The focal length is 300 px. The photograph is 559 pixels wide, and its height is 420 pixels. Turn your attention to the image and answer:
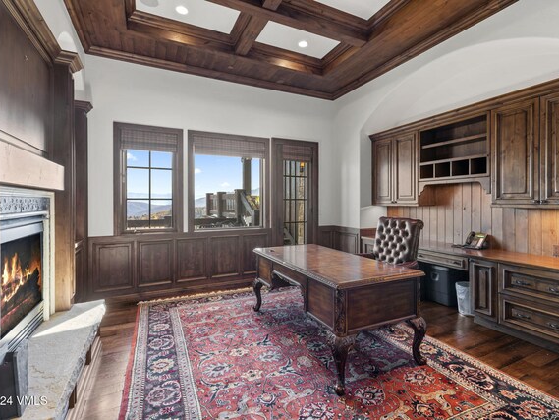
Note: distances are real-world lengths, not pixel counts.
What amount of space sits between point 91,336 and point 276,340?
148cm

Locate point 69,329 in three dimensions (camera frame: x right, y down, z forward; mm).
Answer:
(-1450, 822, 2104)

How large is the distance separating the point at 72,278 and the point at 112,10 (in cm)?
263

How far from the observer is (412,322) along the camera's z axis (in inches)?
88.3

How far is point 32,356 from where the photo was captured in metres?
1.76

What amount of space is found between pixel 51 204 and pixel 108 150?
5.73 ft

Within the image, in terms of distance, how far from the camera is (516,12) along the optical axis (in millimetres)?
2619

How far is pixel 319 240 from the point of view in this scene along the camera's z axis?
17.4 ft

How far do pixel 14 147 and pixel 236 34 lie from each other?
2.81 meters

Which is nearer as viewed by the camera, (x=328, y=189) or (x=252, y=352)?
(x=252, y=352)

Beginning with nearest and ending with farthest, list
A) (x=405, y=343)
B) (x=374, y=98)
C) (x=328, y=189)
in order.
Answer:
(x=405, y=343)
(x=374, y=98)
(x=328, y=189)

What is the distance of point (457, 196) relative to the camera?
3899mm

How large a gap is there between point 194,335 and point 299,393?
1.33 meters

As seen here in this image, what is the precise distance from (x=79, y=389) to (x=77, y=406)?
13 centimetres

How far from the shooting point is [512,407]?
70.4 inches

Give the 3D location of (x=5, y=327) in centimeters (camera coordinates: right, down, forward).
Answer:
(-151, 64, 169)

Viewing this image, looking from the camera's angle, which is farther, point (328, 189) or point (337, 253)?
point (328, 189)

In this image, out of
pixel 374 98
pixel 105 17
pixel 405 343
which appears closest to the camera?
pixel 405 343

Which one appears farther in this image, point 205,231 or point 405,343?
point 205,231

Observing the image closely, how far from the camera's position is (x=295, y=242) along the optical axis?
522 centimetres

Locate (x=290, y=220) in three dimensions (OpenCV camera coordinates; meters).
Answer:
(0.20, 0.19, 5.16)

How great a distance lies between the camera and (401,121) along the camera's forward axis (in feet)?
15.4

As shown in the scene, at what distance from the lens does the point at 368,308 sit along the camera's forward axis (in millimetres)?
2058
